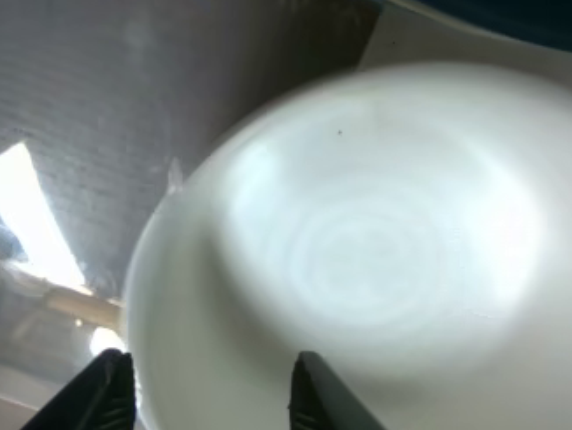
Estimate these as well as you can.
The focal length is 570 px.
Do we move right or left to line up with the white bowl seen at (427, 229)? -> right
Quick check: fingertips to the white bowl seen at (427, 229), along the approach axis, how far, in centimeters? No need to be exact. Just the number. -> 6
